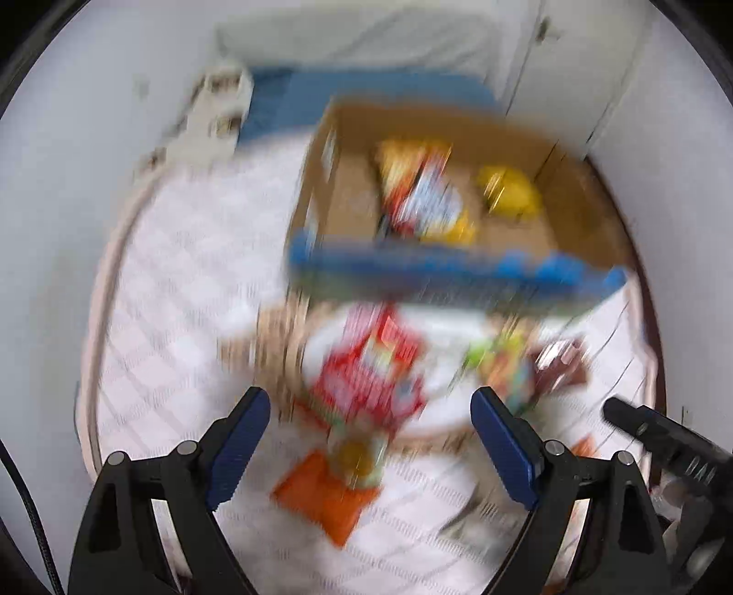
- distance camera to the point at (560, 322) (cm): 31
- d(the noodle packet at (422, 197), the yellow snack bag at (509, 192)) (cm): 13
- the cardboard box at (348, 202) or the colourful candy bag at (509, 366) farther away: cardboard box
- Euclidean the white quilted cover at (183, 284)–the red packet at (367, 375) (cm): 26
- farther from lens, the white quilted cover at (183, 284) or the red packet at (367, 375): white quilted cover
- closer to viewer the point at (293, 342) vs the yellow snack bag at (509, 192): point at (293, 342)
